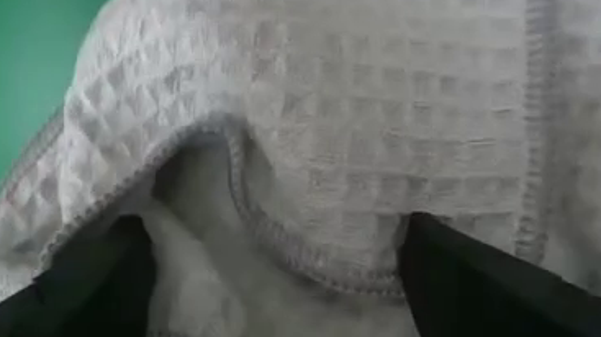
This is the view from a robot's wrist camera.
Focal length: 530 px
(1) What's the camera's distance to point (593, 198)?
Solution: Somewhere near 4.5 inches.
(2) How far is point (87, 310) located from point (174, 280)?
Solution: Close to 1.4 inches.
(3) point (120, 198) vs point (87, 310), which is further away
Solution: My answer is point (120, 198).
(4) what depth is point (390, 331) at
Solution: Around 4.4 inches.
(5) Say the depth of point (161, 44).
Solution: Close to 4.0 inches.
